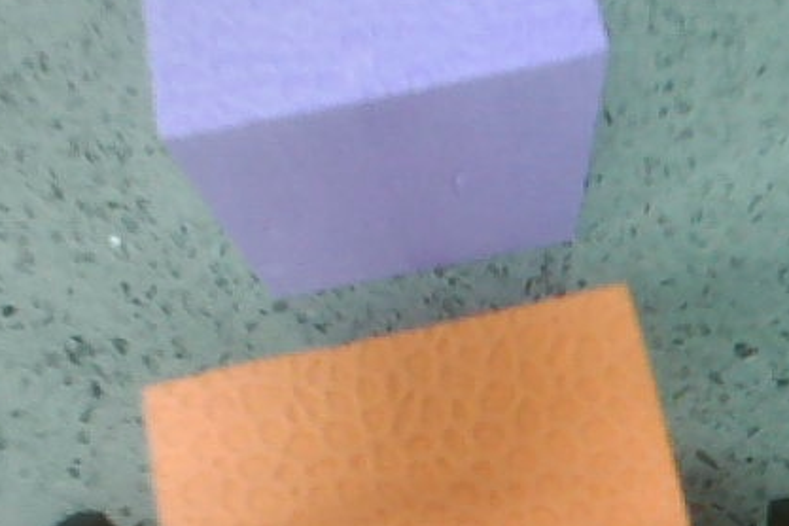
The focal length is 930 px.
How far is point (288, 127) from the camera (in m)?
0.126
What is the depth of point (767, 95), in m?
0.185
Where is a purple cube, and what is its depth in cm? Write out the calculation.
Location: (379, 110)
Edges: (157, 119), (595, 119)
Size in pixels = 595 − 157 = 438 px
Physical size ≈ 6.2 cm
Depth = focal length × physical size ÷ size in pixels = 930 × 6.2 ÷ 438 = 13.2 cm
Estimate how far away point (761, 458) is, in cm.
16.5
